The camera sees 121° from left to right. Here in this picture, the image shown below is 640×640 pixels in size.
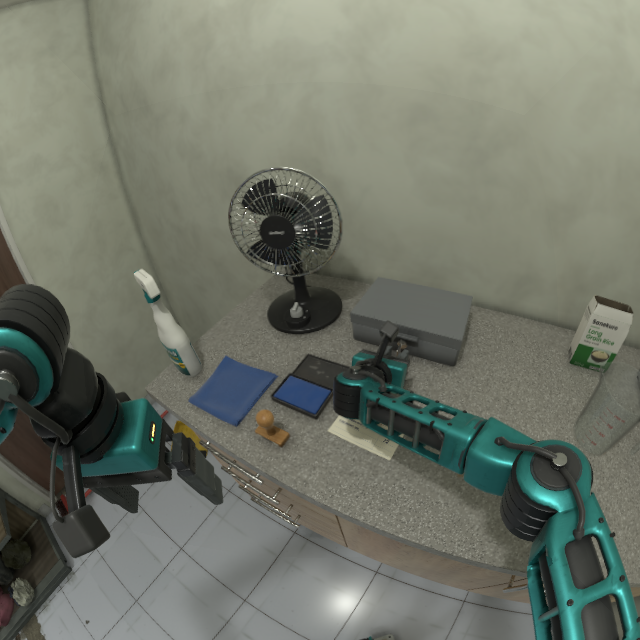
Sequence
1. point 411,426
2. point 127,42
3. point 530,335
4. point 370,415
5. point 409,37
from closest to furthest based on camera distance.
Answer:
point 411,426, point 370,415, point 409,37, point 530,335, point 127,42

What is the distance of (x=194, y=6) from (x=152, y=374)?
1.974 meters

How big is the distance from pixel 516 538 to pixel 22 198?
1973 millimetres

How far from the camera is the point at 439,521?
363mm

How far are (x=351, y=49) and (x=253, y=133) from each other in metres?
0.395

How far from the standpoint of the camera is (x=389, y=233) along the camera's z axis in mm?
775

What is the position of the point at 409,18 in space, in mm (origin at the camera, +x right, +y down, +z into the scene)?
(192, -646, 397)

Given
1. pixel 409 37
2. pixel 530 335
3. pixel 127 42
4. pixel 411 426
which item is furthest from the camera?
pixel 127 42

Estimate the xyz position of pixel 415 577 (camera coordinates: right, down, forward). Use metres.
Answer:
(0.386, 1.040, 0.868)

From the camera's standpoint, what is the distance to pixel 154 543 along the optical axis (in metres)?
1.046

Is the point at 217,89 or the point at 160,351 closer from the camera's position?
the point at 217,89

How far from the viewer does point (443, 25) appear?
37.7 cm

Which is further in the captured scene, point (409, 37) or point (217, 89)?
point (217, 89)

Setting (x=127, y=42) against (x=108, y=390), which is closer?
(x=108, y=390)

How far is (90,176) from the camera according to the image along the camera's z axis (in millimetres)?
1118

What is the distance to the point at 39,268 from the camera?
101.0 centimetres

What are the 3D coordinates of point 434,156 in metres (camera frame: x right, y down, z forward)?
(0.261, -0.373, 0.588)

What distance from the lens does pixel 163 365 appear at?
1.838m

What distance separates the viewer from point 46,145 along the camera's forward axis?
2.771ft

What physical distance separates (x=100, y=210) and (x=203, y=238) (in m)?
0.694

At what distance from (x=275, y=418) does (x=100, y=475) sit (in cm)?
41.1

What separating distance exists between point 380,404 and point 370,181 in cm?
57.8

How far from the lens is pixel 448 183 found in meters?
0.610
